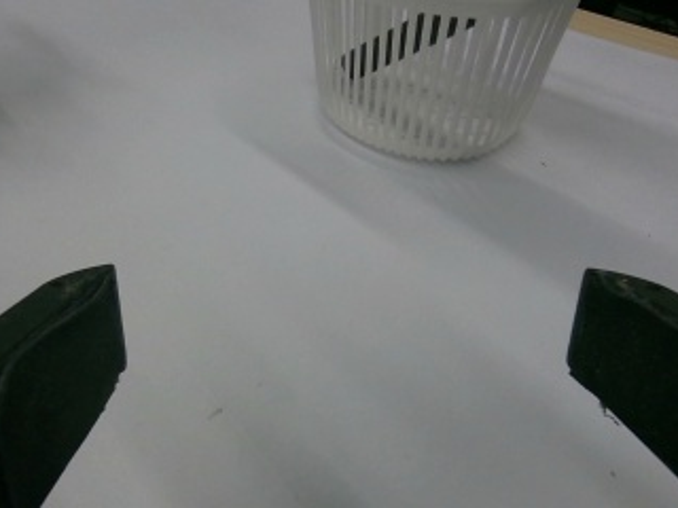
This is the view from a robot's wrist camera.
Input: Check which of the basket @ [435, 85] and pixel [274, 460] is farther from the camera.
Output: The basket @ [435, 85]
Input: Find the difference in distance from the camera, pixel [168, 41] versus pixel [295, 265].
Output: 148 millimetres
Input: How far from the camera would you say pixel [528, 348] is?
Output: 192 millimetres
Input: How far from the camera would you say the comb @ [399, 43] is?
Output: 218 millimetres
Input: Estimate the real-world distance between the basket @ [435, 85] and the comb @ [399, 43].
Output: 26 millimetres
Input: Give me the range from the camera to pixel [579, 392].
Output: 181 millimetres
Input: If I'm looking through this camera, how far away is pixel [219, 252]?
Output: 222 millimetres
